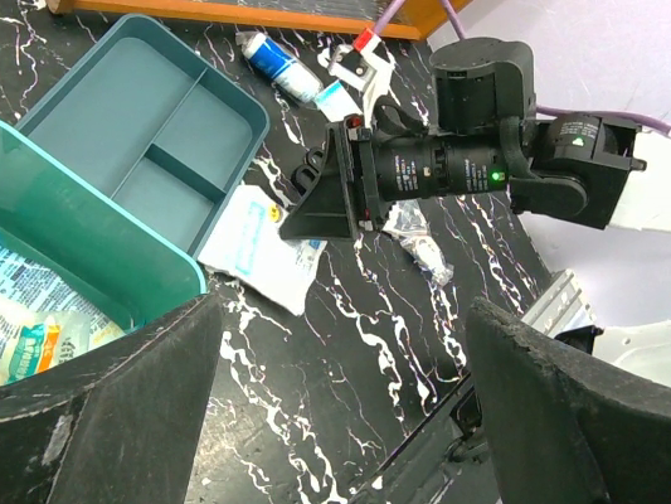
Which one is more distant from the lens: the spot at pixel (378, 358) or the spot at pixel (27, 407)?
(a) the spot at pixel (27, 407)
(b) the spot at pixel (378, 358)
b
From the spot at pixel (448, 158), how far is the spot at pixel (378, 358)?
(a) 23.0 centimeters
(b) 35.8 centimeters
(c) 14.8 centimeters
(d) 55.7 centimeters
a
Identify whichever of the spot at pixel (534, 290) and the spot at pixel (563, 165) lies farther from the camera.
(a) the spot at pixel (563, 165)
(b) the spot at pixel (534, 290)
b
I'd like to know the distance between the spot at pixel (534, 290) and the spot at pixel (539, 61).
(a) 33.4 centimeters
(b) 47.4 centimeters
a
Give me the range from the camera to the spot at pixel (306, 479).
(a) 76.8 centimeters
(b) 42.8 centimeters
b
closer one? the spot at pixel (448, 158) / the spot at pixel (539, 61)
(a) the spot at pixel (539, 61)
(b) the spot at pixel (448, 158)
b
